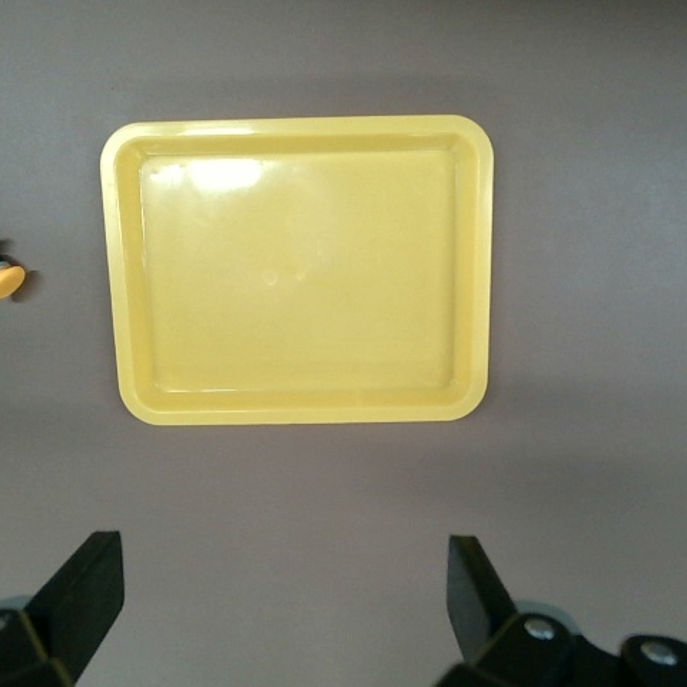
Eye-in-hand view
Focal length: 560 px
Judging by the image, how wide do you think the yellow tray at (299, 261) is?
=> About 331 mm.
